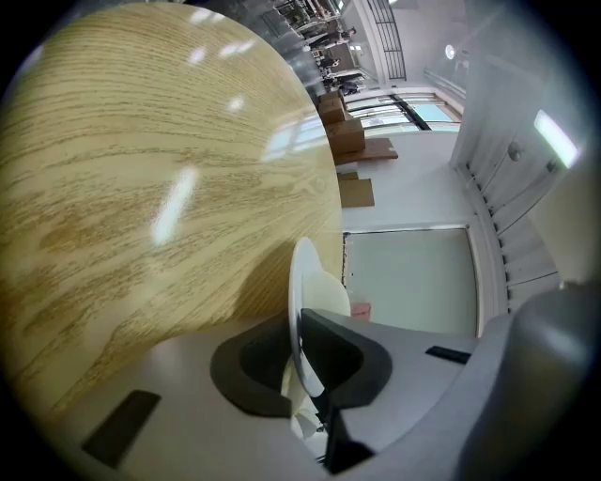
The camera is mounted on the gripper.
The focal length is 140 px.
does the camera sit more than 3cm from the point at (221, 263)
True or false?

true

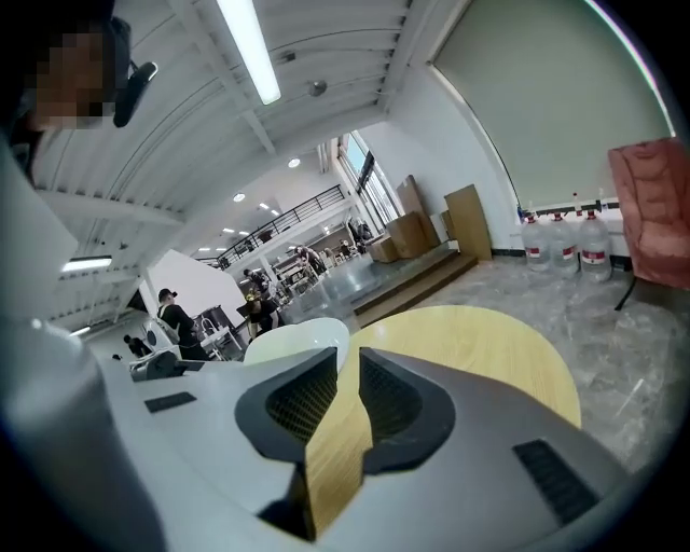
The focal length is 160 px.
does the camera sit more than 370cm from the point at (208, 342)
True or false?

false

